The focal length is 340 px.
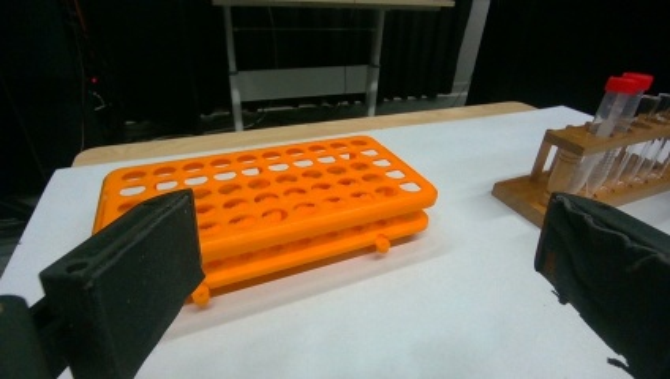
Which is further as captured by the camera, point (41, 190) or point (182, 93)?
point (182, 93)

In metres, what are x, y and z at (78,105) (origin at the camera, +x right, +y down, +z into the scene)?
(-0.899, -0.299, 1.191)

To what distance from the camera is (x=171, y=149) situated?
46.1 centimetres

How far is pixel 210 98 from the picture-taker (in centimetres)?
209.2

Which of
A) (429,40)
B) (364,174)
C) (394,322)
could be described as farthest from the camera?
(429,40)

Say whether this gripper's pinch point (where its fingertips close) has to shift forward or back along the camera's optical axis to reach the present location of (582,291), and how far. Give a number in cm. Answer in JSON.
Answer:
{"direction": "back", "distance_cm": 4.0}

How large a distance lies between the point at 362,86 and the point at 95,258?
6.665 ft

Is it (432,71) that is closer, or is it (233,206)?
(233,206)

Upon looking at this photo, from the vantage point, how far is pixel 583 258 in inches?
2.85

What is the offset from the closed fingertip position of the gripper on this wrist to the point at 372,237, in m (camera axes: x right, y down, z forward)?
(0.019, 0.030, 0.154)

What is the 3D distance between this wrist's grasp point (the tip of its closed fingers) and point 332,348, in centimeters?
13.0

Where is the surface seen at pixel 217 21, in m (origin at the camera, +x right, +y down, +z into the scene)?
(-0.651, -0.934, 1.885)

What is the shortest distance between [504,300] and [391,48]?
2.332 metres

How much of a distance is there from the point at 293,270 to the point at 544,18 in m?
1.345

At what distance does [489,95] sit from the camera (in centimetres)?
147.0

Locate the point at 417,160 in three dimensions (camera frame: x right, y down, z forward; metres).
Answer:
(0.103, -0.037, 0.428)

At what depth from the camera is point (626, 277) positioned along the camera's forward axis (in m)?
0.063

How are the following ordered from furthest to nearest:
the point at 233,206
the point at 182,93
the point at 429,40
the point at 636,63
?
the point at 429,40, the point at 182,93, the point at 636,63, the point at 233,206

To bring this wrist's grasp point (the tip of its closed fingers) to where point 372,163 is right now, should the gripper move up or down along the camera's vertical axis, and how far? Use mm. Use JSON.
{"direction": "up", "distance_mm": 32}

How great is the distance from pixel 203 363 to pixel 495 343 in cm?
17.8

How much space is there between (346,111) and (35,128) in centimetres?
164.2

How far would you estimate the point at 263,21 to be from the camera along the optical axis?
179.9cm

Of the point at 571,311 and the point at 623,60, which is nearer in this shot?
the point at 571,311

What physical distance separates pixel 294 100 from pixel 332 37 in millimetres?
489

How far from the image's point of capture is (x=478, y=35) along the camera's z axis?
2.593 meters

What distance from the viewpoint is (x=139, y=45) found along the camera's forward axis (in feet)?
5.076

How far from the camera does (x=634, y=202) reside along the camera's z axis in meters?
0.369
